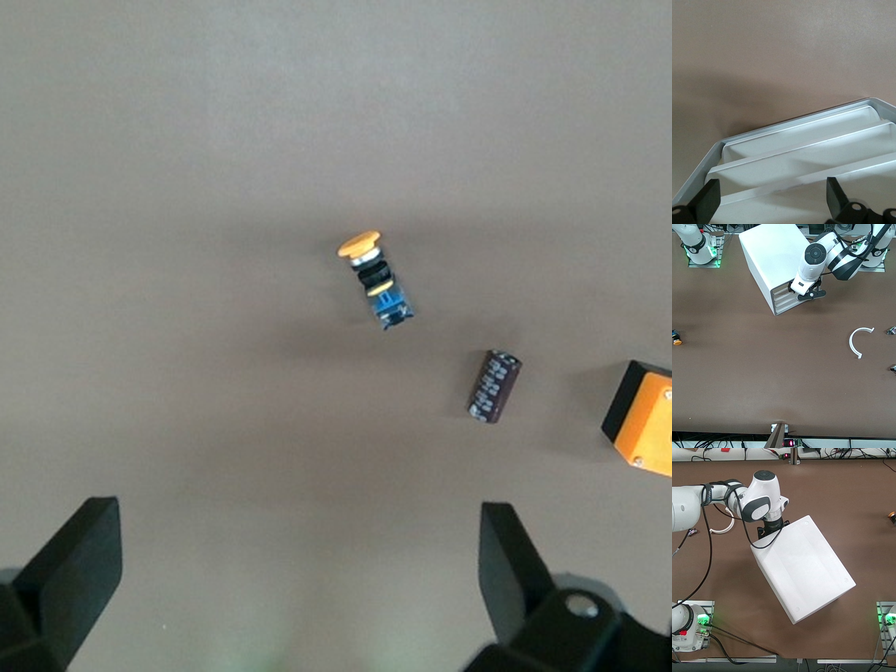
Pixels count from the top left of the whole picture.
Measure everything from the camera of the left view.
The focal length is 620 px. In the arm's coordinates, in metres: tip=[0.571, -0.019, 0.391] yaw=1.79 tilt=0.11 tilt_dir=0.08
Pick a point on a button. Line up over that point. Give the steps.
Button: at (376, 279)
Going straight down, the gripper lands at: (337, 260)
Error right in the picture ≈ 0.034 m
Error up in the picture ≈ -0.011 m
Picture right, in the arm's axes = (cos(yaw), sin(yaw)) = (cos(1.79), sin(1.79)) = (-0.217, 0.976)
Picture up, in the arm's axes = (-sin(yaw), cos(yaw)) = (-0.976, -0.217)
Move = error right × picture right + error up × picture up = 0.034 × (-0.217, 0.976) + (-0.011) × (-0.976, -0.217) = (0.003, 0.036) m
Goal = tip + move = (0.571, -0.019) + (0.003, 0.036) = (0.574, 0.017) m
Length of the move = √(0.003² + 0.036²) = 0.036 m
Lined up before moving (within 0.02 m)? 0.036 ≥ 0.02, so no
